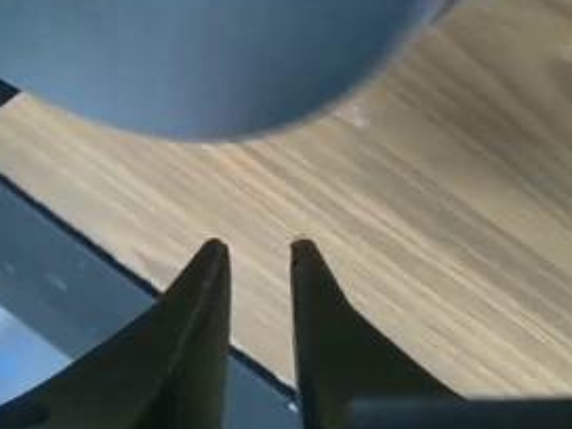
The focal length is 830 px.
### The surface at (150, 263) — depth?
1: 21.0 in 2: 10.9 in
2: 10.9 in

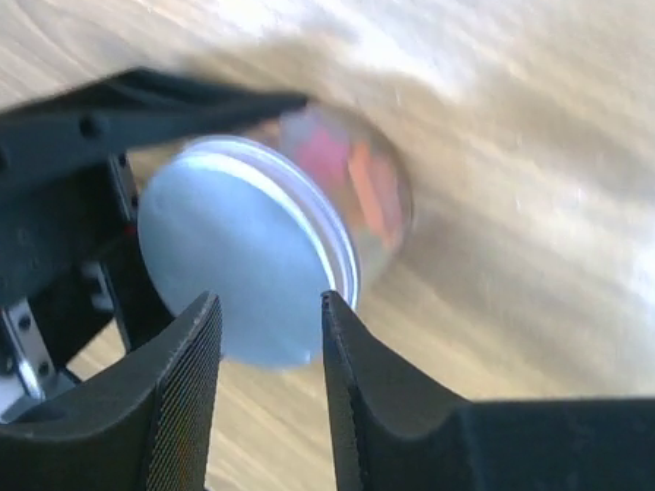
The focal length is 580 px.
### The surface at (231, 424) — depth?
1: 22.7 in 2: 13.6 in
2: 13.6 in

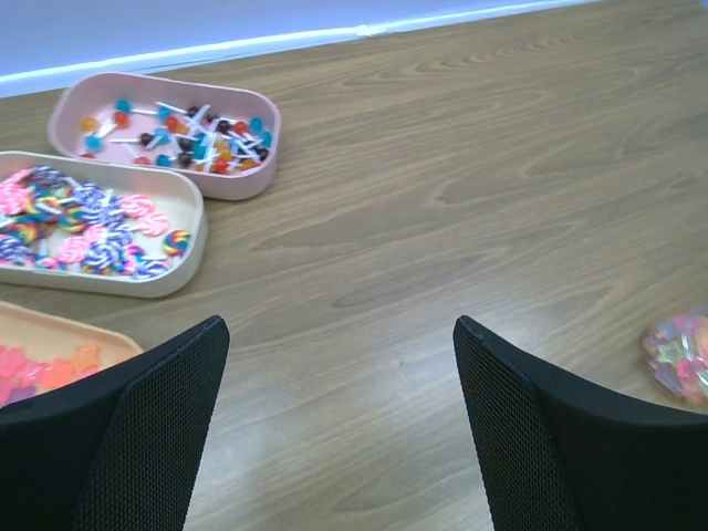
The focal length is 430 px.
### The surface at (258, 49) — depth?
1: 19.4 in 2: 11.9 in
1: 19.4 in

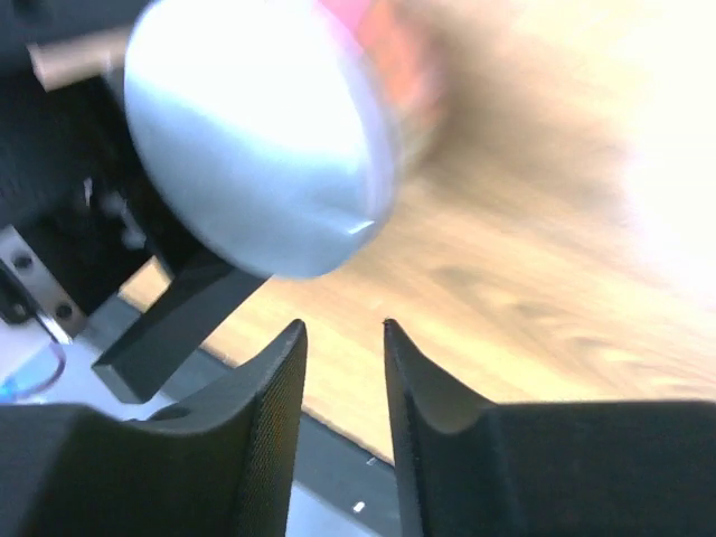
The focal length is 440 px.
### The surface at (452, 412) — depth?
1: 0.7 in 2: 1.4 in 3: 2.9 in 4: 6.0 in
3: 2.9 in

